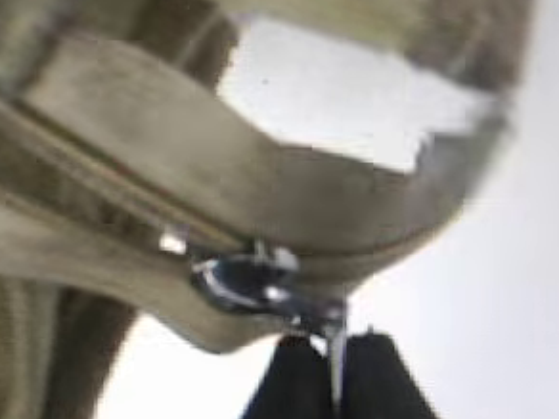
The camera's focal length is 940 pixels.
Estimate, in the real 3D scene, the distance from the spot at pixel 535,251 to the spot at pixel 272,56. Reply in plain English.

Around 0.101 m, point to point.

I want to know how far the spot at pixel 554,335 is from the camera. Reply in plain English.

The spot at pixel 554,335 sits about 0.298 m away.

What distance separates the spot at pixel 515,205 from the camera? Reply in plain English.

0.285 m, roughly.

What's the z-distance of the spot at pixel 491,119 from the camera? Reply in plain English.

Roughly 0.278 m.

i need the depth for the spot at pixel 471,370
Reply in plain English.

The camera is 0.305 m from the spot at pixel 471,370.

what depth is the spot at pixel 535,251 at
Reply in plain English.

The depth is 0.290 m.

